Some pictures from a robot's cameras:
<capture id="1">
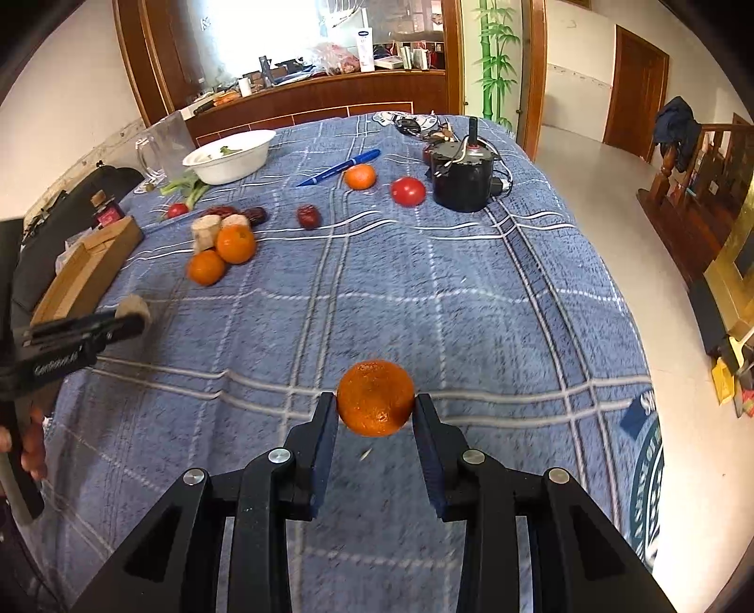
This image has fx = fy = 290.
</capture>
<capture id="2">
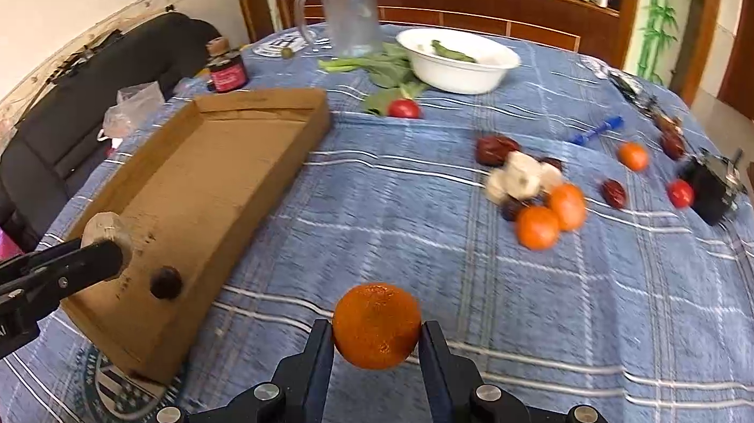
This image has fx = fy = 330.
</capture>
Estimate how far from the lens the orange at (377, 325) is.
Roughly 11.0 centimeters from the viewpoint.
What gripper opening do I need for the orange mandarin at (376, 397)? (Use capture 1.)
Around 3.1 centimeters, I'd say.
